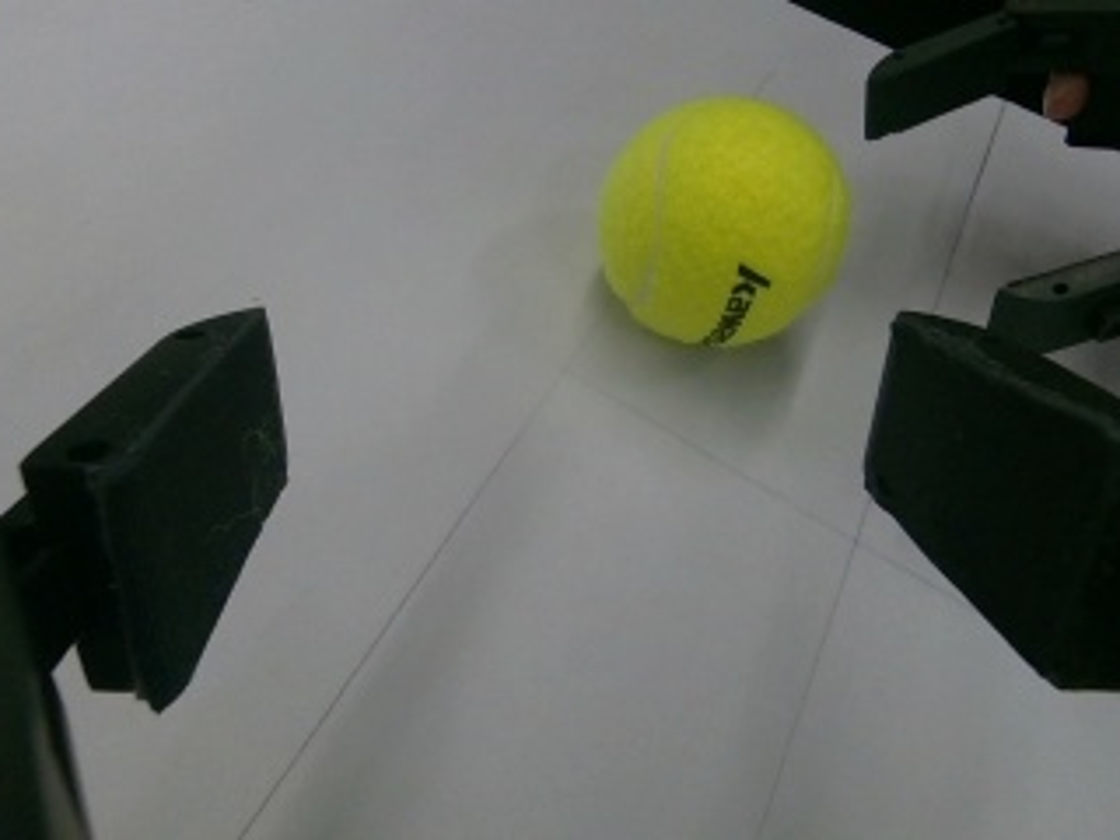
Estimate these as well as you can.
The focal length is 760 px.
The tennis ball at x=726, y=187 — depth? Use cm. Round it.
about 18 centimetres
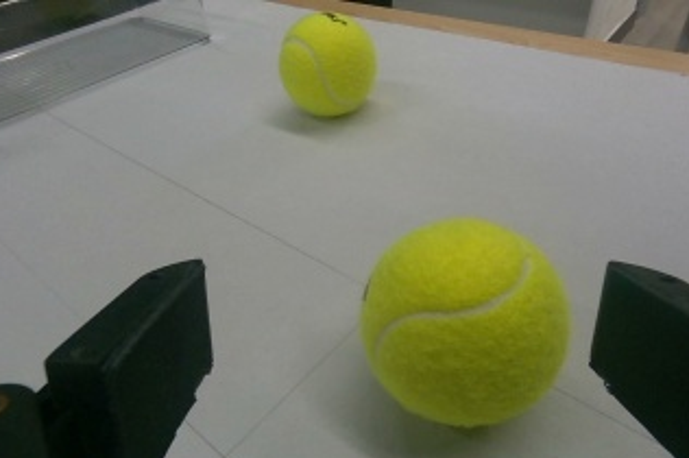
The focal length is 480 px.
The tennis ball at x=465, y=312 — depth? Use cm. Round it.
about 13 centimetres
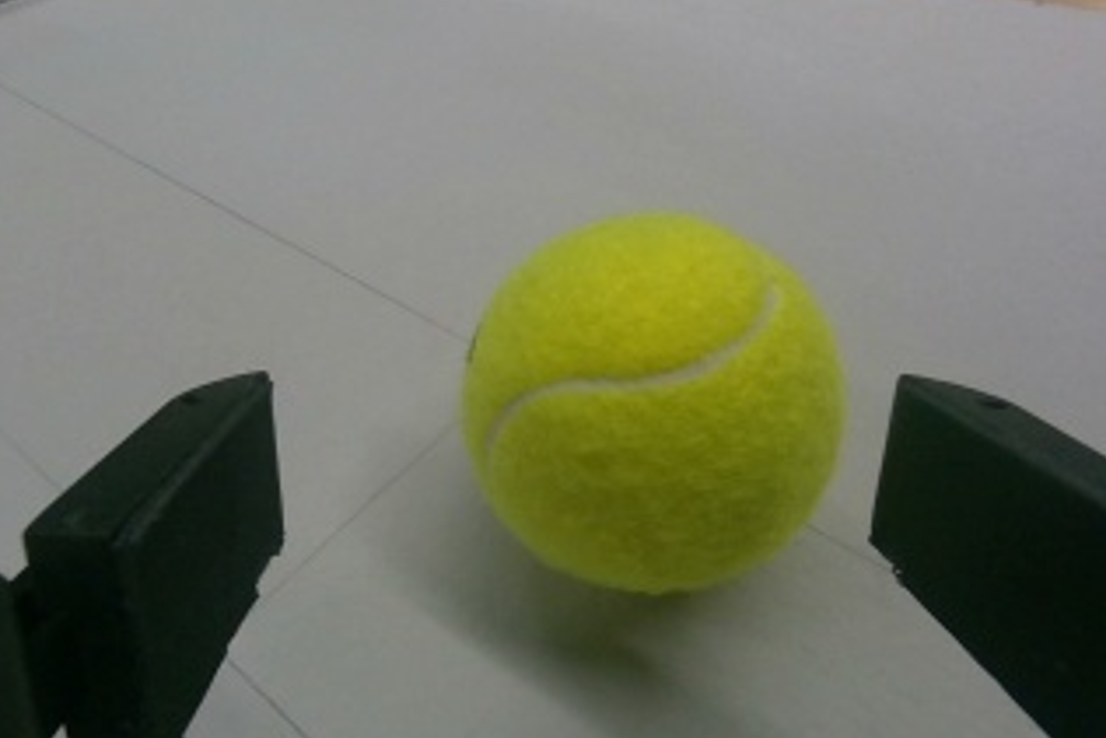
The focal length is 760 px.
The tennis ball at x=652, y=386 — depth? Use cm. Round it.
about 11 centimetres
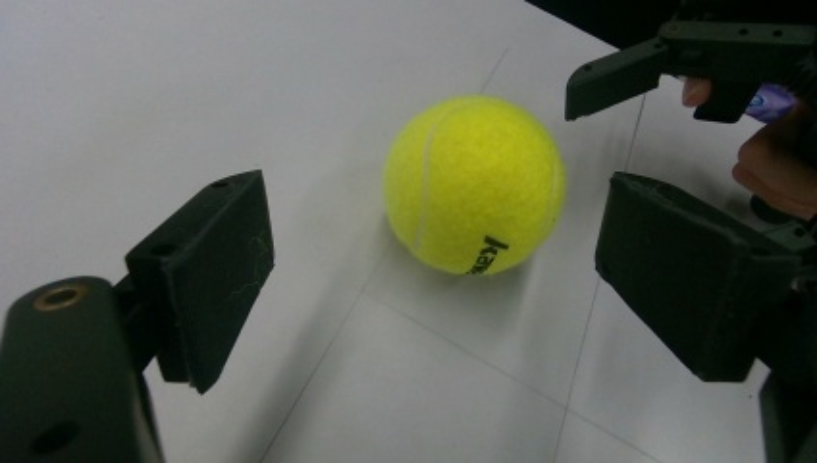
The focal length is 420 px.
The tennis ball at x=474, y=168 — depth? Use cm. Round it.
about 13 centimetres
